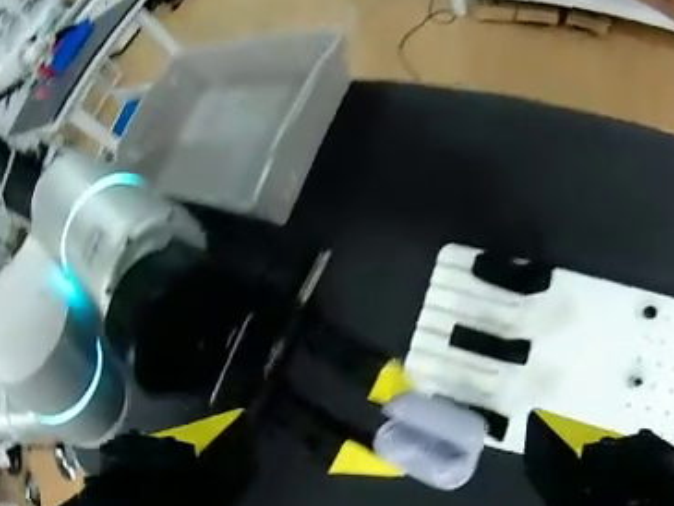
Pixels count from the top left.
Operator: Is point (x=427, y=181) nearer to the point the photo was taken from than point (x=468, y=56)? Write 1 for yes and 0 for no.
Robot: 1
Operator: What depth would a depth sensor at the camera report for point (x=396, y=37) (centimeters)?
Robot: 152.7
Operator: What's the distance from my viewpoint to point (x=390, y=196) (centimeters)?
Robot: 39.4
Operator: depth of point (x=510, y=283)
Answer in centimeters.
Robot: 28.9
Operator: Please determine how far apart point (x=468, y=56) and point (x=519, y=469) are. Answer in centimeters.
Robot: 149.6
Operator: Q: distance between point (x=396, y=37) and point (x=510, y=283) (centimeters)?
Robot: 158.0
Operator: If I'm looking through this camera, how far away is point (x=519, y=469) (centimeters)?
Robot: 25.8
